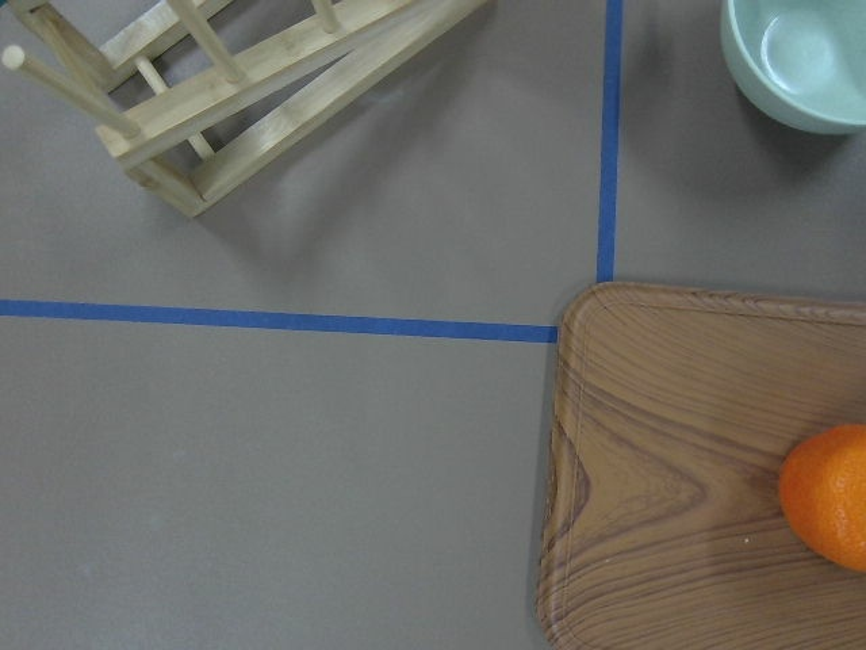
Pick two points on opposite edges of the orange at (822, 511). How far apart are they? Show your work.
Actual size ≈ 6.1 cm
Edges: (822, 432), (822, 555)
Size in the image = 555 - 432 = 123 px
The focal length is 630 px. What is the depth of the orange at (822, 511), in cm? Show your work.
Depth = focal length · actual size / size in the image = 630 · 6.1 / 123 = 31.2 cm
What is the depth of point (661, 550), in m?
0.34
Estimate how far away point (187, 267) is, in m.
0.39
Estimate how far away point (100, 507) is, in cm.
38.1
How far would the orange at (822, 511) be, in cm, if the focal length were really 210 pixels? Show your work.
Depth = focal length · actual size / size in the image = 210 · 6.1 / 123 = 10.4 cm
